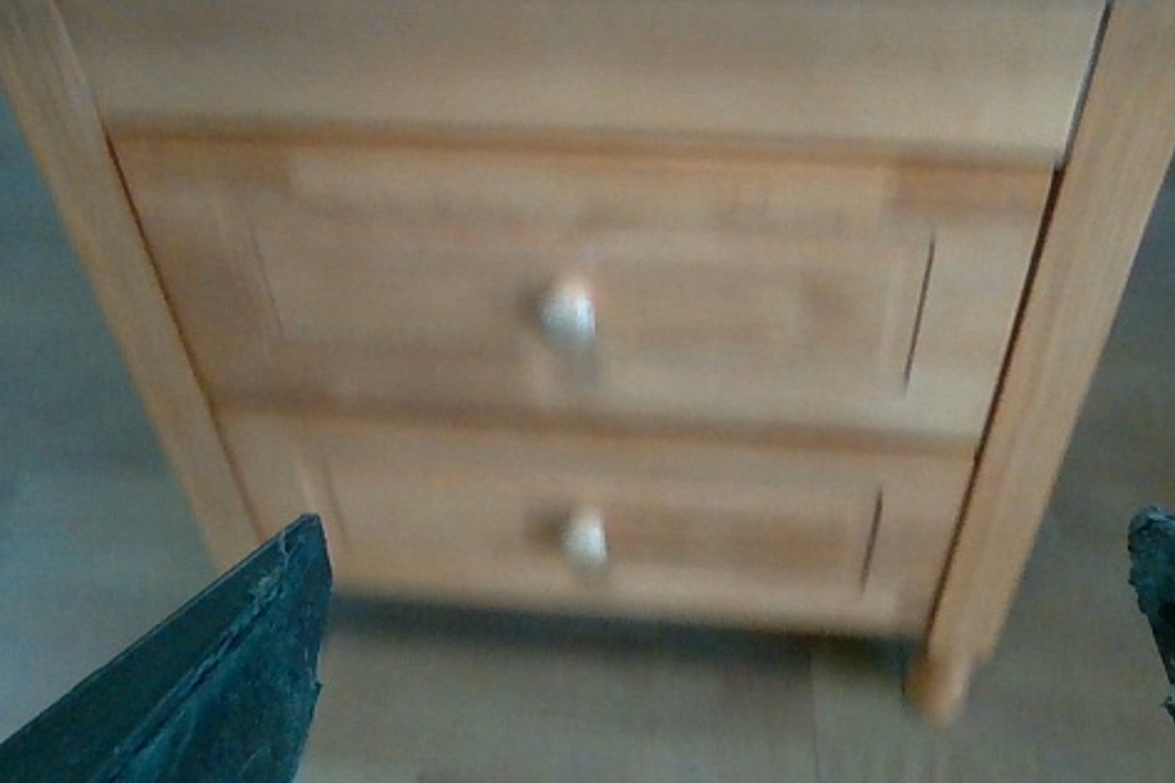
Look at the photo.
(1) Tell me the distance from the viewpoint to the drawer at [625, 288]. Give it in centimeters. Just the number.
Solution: 42.0
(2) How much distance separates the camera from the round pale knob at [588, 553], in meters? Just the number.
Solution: 0.521
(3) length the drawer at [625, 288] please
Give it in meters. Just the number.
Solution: 0.370
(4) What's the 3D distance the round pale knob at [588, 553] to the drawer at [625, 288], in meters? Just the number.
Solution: 0.171
